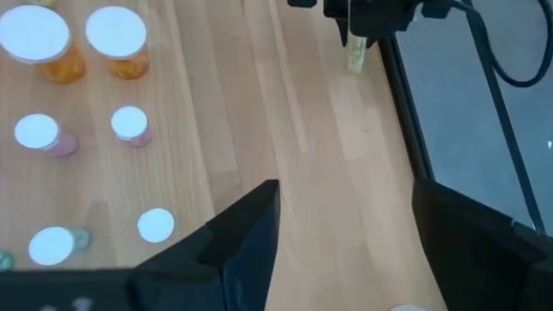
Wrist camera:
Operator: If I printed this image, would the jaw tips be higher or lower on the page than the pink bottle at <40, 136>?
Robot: lower
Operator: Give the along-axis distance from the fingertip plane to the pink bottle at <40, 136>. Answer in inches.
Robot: 5.6
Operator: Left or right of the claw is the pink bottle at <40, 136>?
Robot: left
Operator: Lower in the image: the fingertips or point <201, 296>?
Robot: point <201, 296>
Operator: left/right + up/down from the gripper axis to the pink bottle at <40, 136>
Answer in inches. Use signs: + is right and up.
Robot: (-8.5, -1.2)
